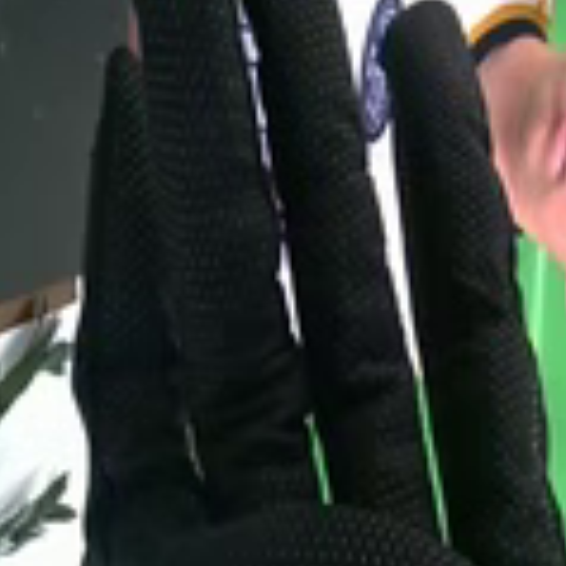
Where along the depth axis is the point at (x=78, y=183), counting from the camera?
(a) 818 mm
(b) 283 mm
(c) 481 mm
b
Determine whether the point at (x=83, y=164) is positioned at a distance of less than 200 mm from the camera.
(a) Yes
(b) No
b
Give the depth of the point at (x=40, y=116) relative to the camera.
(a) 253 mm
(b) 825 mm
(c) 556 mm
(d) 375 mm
a
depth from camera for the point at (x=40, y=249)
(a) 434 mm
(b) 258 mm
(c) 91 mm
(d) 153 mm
b
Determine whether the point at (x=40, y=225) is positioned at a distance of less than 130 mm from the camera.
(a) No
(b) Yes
a
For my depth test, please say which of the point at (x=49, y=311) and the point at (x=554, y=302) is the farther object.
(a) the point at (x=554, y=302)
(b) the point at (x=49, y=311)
a
